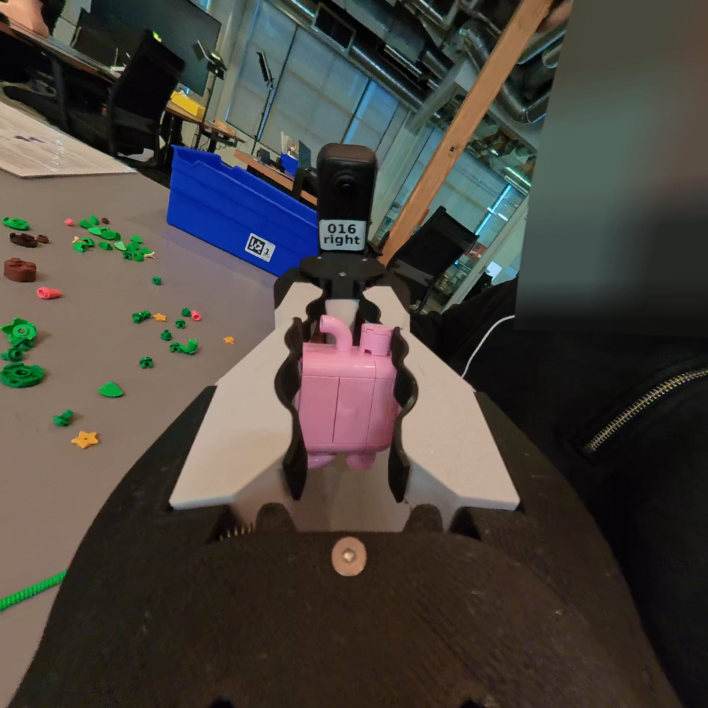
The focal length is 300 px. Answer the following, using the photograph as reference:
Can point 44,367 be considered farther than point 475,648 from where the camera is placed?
Yes

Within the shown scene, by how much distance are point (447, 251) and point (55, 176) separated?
5.979 feet

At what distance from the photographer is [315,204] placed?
1.578m

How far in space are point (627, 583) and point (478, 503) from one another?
0.189 meters

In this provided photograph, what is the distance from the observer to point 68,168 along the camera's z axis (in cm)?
41.3

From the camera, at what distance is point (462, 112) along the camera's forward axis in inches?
93.13

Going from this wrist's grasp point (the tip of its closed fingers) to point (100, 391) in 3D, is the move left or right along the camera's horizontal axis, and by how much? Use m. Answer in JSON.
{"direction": "left", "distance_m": 0.151}

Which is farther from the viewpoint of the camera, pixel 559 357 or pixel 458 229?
pixel 458 229

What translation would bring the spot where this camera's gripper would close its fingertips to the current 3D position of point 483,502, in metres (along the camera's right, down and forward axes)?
(0.027, 0.046, -0.090)

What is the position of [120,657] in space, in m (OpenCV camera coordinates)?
(-0.031, 0.041, 0.040)

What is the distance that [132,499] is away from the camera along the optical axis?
62 millimetres

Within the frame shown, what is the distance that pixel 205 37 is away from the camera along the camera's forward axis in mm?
4266

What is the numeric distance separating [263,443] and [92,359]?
0.633 feet

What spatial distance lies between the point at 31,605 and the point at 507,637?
15.7cm

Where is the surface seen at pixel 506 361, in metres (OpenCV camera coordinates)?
(0.147, 0.007, 0.285)

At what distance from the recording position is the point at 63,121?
1.520 meters

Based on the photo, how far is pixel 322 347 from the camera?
0.140 meters

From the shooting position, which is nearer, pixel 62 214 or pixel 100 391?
pixel 100 391

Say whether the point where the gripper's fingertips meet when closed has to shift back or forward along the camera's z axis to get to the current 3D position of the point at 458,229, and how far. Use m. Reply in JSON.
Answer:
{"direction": "forward", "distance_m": 1.575}

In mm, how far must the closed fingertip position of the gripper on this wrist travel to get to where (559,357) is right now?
197

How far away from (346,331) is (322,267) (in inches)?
4.94

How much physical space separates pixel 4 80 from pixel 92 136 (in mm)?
740

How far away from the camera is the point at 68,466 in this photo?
0.467 ft

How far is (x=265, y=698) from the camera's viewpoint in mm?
37

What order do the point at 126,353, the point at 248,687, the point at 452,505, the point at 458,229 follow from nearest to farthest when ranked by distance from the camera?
the point at 248,687 < the point at 452,505 < the point at 126,353 < the point at 458,229

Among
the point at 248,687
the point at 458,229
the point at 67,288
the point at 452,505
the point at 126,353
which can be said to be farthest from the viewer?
the point at 458,229

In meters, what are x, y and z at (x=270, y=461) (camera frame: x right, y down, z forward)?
(-0.019, 0.025, 0.069)
